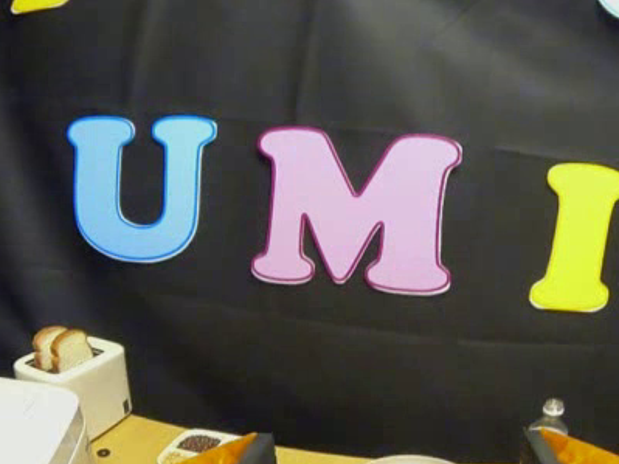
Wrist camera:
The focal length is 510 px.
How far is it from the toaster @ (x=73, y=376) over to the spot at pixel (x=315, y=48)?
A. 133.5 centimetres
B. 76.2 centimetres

B

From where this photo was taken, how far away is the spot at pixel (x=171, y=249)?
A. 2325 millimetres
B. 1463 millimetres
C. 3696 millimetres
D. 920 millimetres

D

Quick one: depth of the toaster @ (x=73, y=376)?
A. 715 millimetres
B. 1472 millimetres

A

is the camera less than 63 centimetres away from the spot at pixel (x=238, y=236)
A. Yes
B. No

B

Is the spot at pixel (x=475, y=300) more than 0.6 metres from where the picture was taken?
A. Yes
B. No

A

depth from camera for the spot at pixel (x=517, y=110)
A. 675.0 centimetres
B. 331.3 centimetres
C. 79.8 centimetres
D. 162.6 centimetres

C

